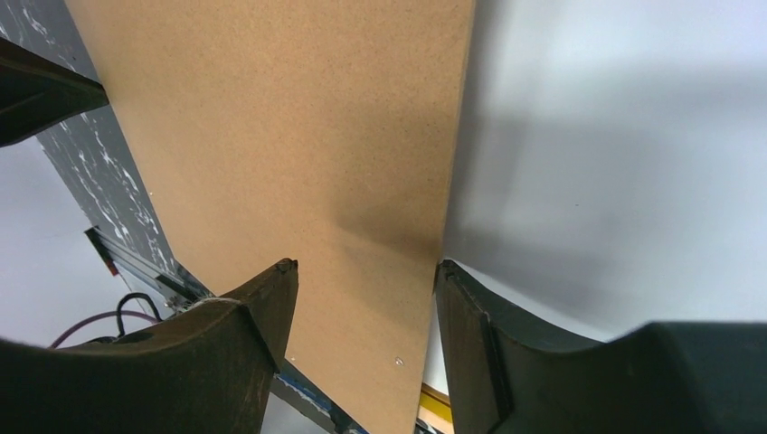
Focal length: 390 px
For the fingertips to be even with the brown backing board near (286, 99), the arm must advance 6.3 cm.
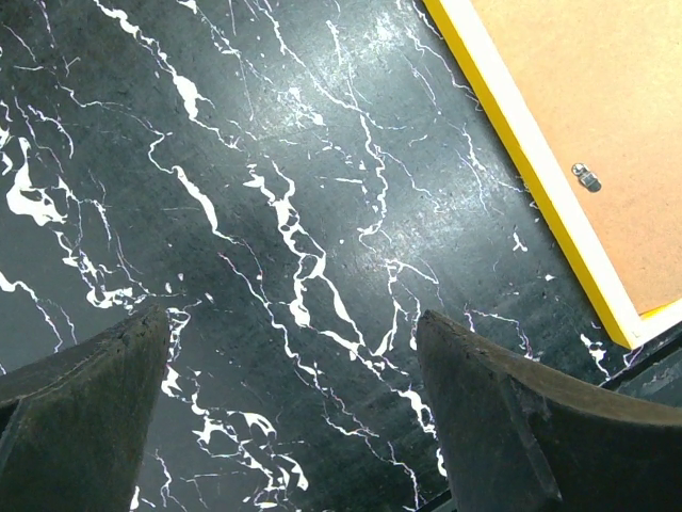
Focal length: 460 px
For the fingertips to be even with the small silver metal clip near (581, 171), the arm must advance 15.7 cm.
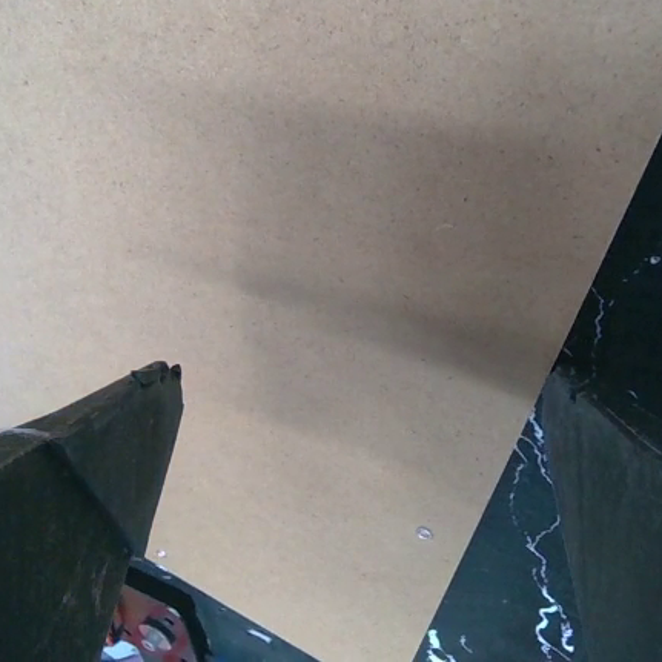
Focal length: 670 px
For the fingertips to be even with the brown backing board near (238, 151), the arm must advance 4.0 cm.
